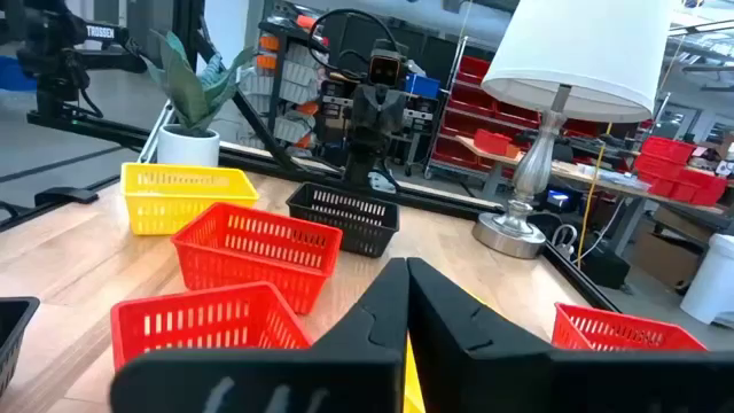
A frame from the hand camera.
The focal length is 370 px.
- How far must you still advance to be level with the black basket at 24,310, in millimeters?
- Approximately 99 mm.
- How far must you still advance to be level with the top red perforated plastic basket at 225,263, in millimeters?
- Approximately 204 mm.
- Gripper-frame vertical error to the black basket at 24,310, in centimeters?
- 8.4 cm down.
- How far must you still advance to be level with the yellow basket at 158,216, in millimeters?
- Approximately 301 mm.
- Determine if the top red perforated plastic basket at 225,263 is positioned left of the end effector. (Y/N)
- Y.
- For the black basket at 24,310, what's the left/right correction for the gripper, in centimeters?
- 22.6 cm left.
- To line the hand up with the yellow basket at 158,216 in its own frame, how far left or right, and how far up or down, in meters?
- 0.252 m left; 0.100 m down.
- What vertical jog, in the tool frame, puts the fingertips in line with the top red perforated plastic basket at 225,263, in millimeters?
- 108 mm down.
